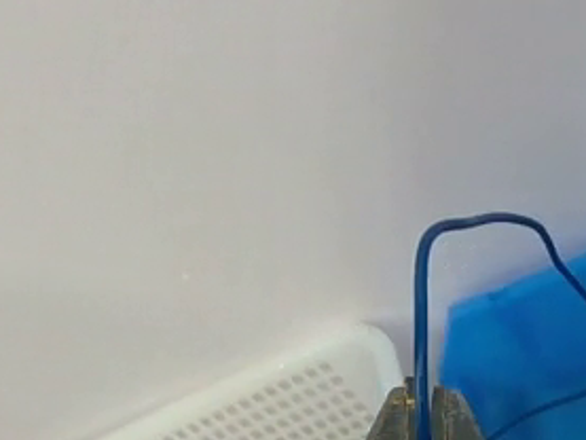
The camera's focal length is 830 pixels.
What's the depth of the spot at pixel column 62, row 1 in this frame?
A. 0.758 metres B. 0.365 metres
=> B. 0.365 metres
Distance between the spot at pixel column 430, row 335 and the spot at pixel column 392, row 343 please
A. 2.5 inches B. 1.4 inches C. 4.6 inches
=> B. 1.4 inches
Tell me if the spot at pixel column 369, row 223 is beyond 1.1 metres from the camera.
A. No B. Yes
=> A. No
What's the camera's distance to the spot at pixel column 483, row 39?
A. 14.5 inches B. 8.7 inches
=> A. 14.5 inches
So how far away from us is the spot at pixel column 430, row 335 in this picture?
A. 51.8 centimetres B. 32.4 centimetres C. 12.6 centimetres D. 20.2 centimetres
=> A. 51.8 centimetres
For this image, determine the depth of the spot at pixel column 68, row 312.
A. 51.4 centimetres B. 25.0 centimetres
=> A. 51.4 centimetres
